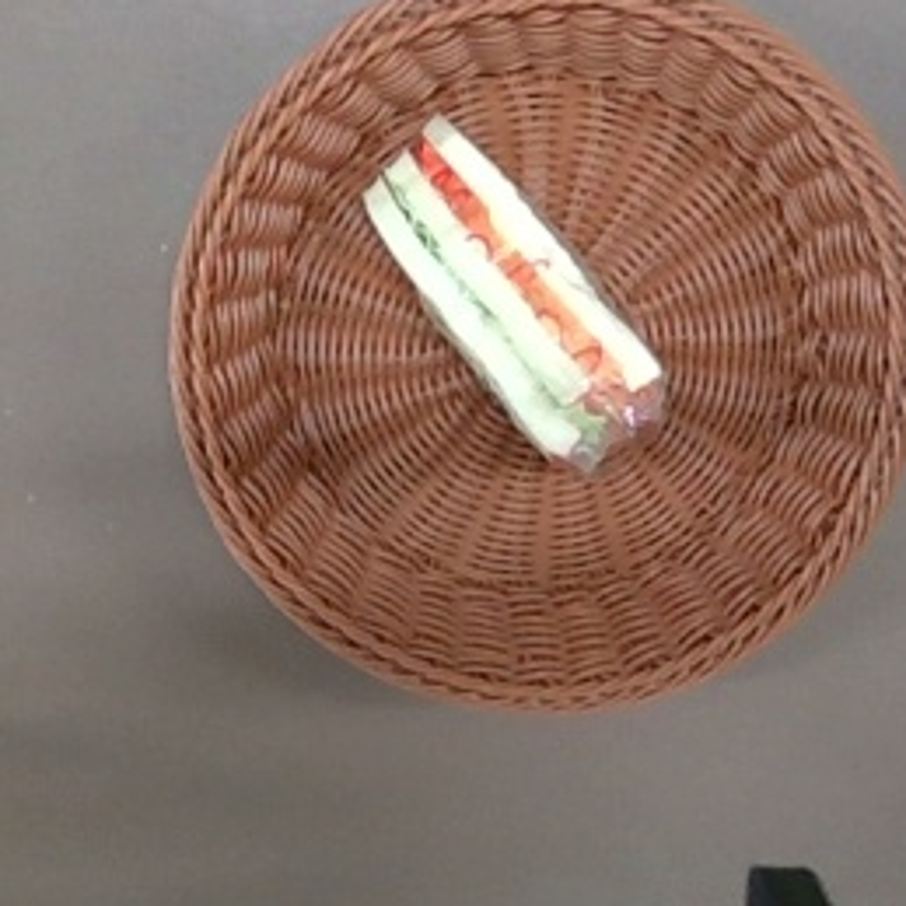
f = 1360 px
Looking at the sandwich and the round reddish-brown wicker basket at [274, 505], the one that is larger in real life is the round reddish-brown wicker basket.
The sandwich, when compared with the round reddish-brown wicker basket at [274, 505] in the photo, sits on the right.
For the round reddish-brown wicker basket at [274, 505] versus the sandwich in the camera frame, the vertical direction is down.
